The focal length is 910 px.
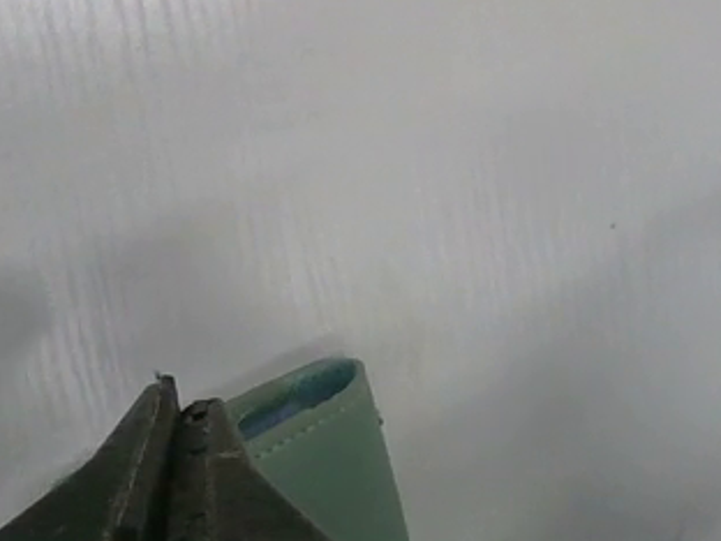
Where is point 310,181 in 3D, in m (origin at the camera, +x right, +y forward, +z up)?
(-0.012, 0.207, 0.020)

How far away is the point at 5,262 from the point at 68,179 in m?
0.021

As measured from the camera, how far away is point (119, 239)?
182 millimetres

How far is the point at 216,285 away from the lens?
19.6 cm

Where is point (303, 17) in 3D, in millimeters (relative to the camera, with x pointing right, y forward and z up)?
(-13, 200, 55)

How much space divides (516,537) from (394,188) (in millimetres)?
111

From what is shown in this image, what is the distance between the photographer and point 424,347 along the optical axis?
0.233 m

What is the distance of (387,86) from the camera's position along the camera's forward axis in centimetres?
21.5

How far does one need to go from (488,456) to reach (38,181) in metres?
0.144

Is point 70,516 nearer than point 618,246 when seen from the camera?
Yes

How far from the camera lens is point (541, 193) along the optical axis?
0.248 meters

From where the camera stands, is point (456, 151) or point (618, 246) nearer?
point (456, 151)

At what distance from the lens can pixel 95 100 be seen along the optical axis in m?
0.175

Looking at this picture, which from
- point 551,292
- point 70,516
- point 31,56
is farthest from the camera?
point 551,292

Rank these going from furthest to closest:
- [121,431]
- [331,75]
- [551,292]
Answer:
[551,292] → [331,75] → [121,431]

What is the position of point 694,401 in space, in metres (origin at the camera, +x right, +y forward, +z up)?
(0.104, 0.301, -0.041)

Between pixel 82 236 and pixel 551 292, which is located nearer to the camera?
pixel 82 236

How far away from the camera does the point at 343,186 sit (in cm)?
21.2

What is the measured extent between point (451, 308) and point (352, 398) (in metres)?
0.041

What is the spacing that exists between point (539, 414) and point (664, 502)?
0.069 meters

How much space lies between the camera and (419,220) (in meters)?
0.226

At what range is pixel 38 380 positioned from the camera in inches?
6.91
